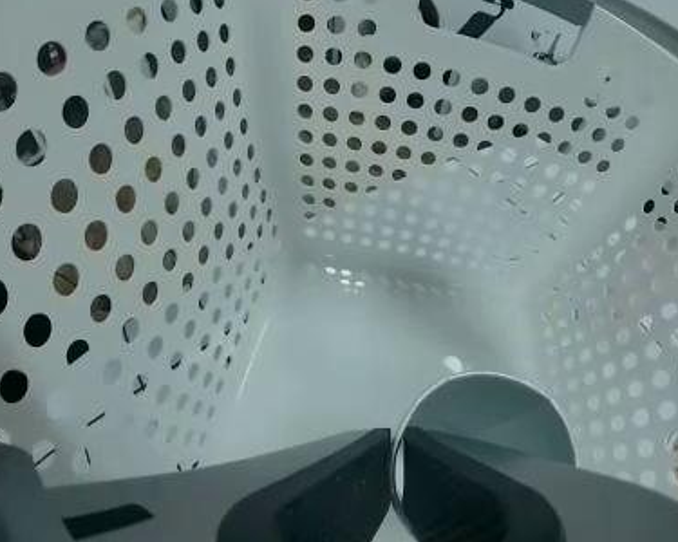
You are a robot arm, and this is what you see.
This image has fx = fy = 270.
sensor-to-pixel (x=380, y=118) distance: 5 inches
sensor-to-pixel (x=174, y=192) distance: 4 inches
sensor-to-pixel (x=302, y=159) distance: 6 inches
sensor-to-pixel (x=532, y=308) distance: 7 inches
sensor-to-pixel (x=217, y=174) distance: 5 inches
